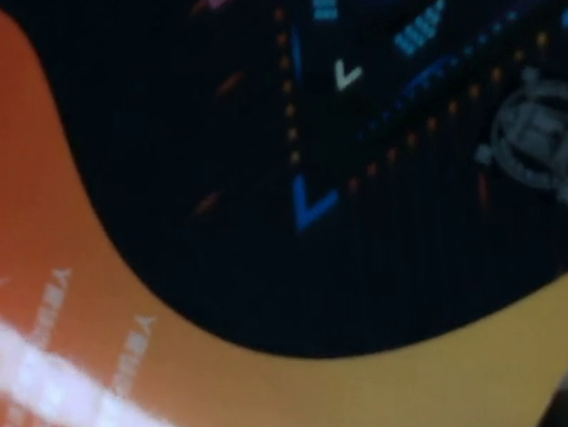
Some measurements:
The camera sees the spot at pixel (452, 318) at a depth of 11.1 cm.
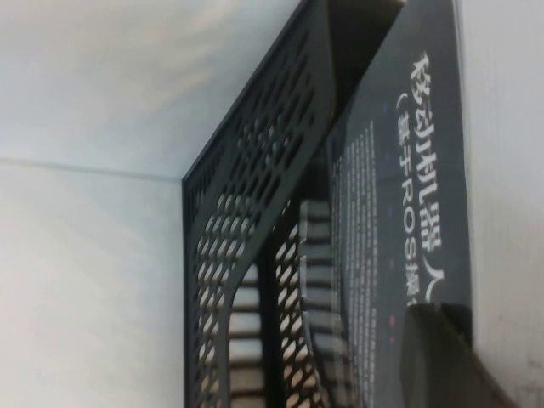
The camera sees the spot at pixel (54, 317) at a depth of 42.9 cm.
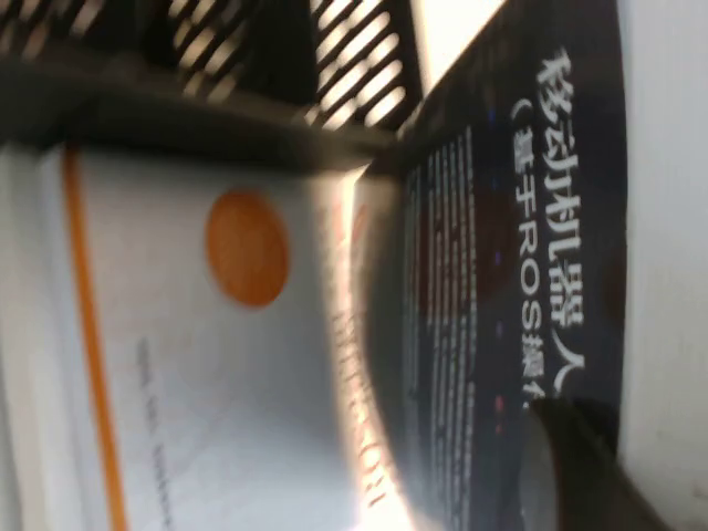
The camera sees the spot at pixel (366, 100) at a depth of 33.6 cm.
